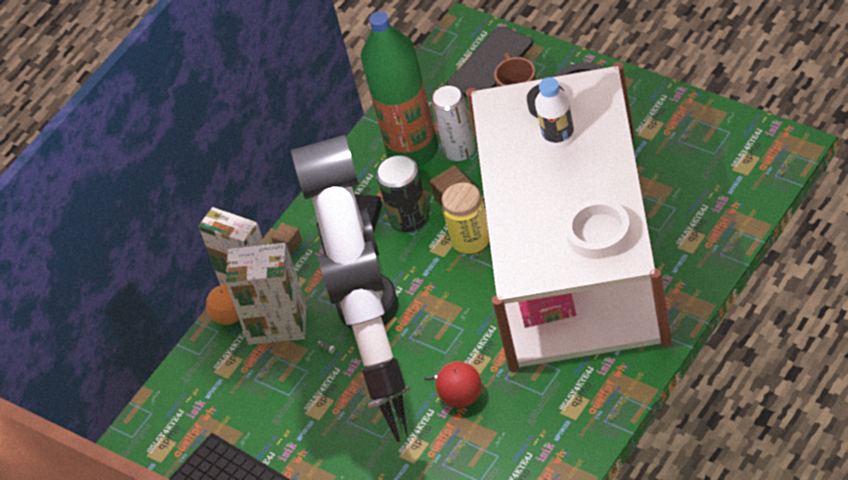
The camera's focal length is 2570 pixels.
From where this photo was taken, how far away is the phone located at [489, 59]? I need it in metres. 4.37 m.
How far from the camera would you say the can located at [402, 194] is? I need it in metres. 4.09 m.
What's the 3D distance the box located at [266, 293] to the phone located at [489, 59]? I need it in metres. 0.66 m.
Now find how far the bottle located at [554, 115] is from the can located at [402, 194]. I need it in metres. 0.30 m.
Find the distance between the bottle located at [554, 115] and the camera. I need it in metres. 3.94 m.
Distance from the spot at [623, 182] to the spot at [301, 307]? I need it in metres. 0.55 m.
